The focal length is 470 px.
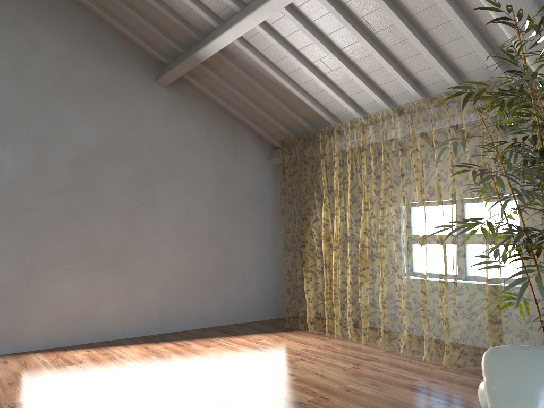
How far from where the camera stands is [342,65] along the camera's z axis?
4.81 metres

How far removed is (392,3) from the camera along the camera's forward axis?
13.0ft

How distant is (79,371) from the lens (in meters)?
4.29

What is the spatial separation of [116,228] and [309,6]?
3.38 m

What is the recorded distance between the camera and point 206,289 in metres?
6.39

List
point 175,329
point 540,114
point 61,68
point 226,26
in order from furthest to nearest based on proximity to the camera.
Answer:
1. point 175,329
2. point 61,68
3. point 226,26
4. point 540,114

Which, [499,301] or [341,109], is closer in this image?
[499,301]

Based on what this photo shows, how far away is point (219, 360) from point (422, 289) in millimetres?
15719

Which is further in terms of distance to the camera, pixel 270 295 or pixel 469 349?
pixel 469 349

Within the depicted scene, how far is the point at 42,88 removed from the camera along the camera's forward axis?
5.34 m

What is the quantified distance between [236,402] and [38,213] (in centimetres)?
325

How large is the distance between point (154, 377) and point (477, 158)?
10.4 meters

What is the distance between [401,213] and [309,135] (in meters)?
4.66

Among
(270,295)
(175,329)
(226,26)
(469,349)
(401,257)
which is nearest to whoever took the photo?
(226,26)

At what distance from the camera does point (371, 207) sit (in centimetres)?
1394

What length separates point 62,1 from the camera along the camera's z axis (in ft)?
18.2

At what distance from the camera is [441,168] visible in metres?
12.7

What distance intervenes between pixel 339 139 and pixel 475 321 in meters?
6.90

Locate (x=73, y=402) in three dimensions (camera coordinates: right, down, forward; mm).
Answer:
(-1453, 1457, 3449)

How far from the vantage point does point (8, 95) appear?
514 centimetres

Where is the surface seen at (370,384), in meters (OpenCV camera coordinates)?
(0.79, 1.46, 3.80)

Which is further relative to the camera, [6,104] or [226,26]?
[6,104]

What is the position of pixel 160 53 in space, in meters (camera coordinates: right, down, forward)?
(-1.40, -1.89, 5.92)
